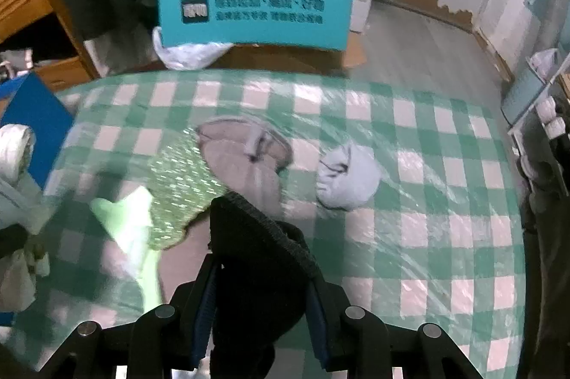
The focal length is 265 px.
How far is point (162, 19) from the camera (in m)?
0.390
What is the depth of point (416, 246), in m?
0.228
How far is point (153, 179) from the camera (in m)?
0.230
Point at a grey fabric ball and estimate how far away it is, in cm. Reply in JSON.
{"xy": [350, 177], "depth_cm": 21.9}
